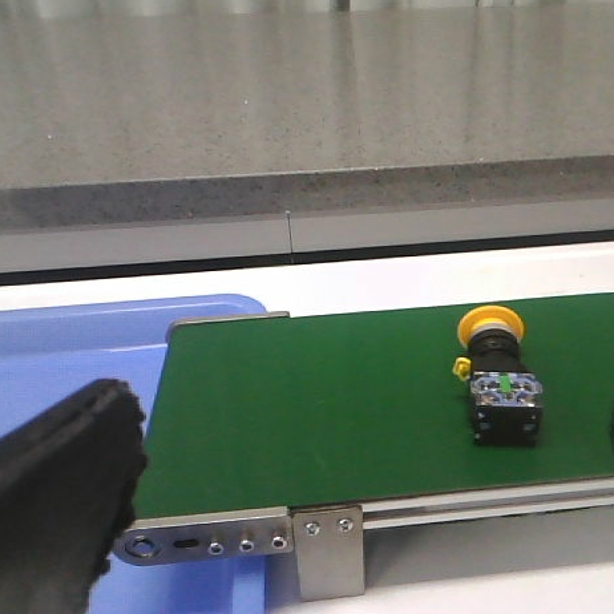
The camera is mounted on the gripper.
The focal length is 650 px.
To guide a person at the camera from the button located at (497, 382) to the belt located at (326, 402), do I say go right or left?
left
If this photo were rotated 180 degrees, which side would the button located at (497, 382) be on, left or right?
left
